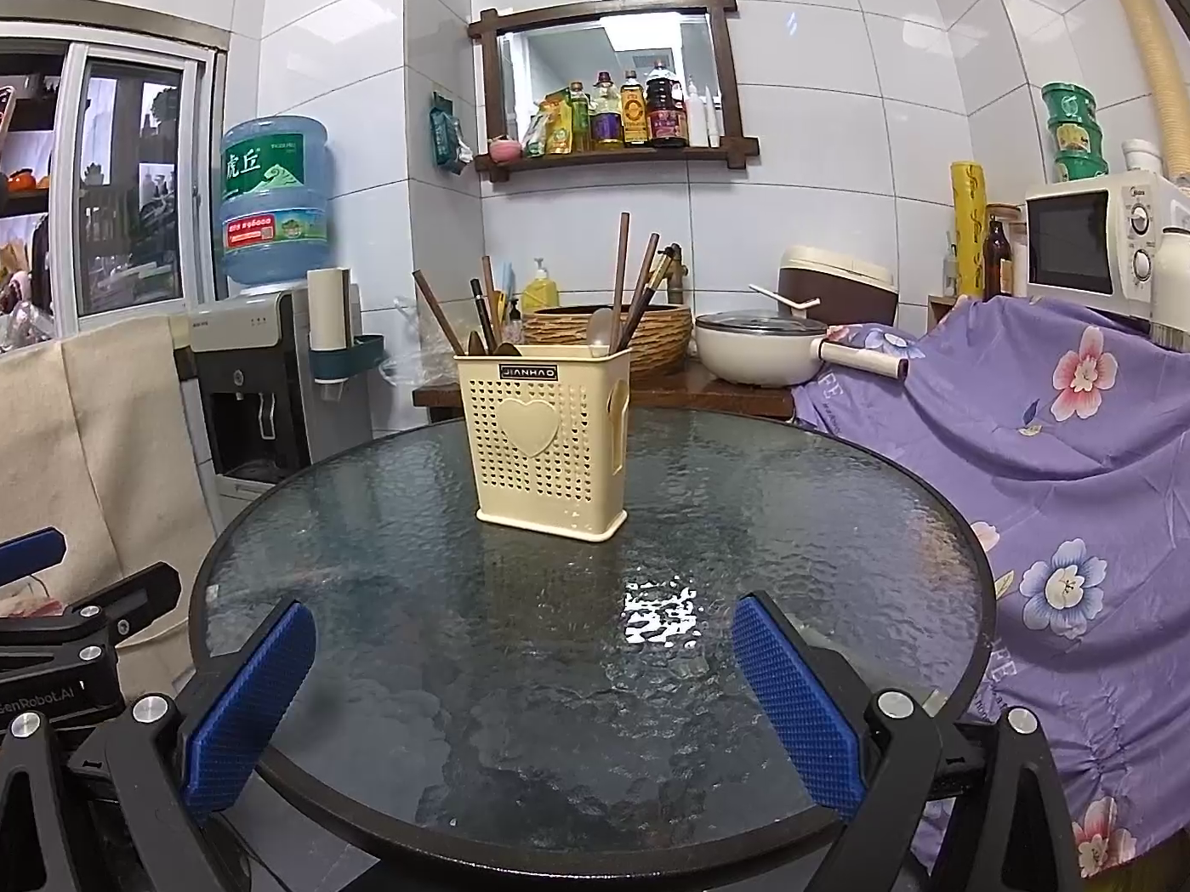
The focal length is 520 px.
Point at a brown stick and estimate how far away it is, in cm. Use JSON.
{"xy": [433, 303], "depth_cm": 43.3}
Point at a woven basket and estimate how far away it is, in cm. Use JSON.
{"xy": [660, 338], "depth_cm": 102.5}
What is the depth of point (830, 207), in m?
1.112
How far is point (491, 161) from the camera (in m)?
1.285
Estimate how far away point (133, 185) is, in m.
0.882
